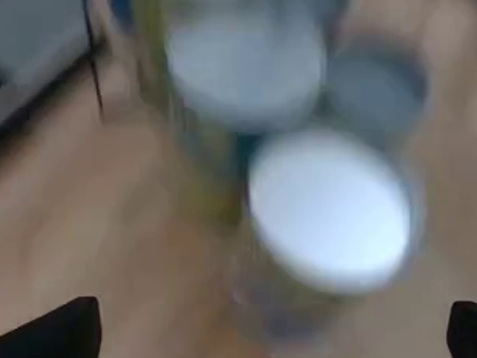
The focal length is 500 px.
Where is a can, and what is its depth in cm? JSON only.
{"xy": [335, 218], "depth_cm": 17.8}
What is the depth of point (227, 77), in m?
0.20
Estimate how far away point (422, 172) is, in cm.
31.3
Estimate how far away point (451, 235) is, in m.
0.30
